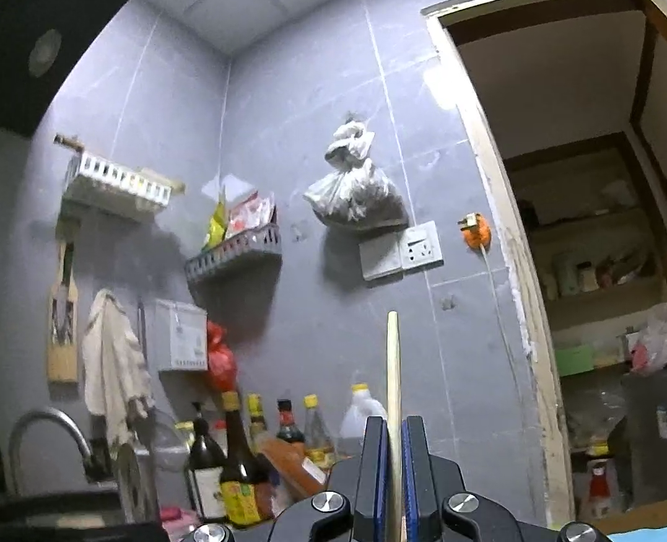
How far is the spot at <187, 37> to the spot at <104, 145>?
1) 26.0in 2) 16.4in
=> 1
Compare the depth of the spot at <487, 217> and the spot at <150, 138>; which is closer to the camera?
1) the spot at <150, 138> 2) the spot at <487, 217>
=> 2
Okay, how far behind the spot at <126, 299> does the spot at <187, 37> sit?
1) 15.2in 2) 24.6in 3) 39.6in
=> 1
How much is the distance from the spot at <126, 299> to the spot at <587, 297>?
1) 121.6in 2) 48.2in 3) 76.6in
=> 3
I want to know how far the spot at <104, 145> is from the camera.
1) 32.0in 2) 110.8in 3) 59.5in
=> 1
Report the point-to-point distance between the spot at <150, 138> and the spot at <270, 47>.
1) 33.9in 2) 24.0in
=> 2
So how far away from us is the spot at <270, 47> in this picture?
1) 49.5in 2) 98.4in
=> 1
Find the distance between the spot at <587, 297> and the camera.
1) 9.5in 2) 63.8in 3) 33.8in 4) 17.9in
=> 2
